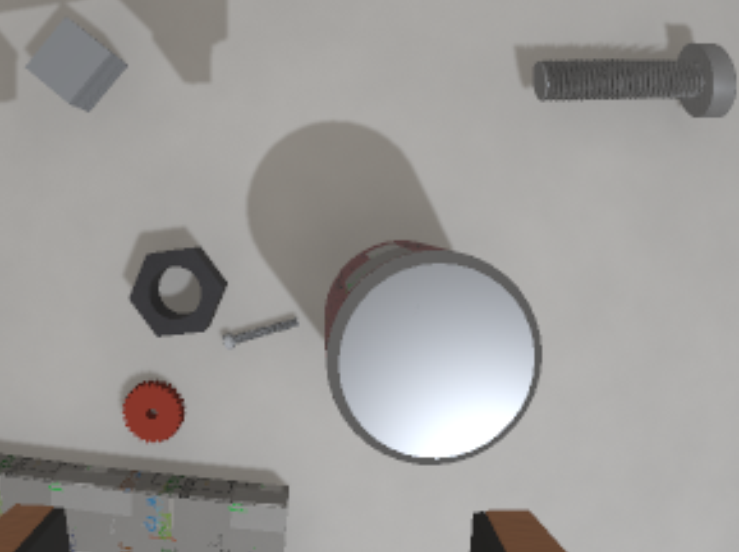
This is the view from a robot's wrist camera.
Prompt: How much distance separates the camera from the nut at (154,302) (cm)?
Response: 31.4cm

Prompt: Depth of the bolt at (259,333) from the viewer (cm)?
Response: 32.7cm

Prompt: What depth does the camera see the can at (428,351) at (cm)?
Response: 22.8cm

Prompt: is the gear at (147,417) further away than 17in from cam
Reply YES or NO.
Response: NO

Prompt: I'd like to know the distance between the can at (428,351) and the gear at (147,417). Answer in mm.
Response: 165mm

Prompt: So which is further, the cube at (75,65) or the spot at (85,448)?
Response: the spot at (85,448)

